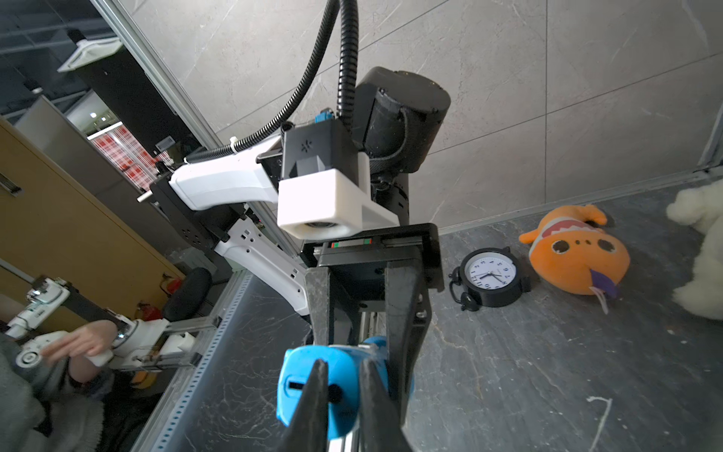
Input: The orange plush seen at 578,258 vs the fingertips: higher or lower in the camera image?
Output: higher
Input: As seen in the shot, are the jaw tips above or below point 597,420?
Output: above
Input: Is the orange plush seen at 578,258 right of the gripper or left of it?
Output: right
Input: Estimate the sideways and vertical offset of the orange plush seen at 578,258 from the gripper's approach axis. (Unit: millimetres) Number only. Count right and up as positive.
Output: 341, -120
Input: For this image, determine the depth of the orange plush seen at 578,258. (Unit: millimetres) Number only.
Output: 377
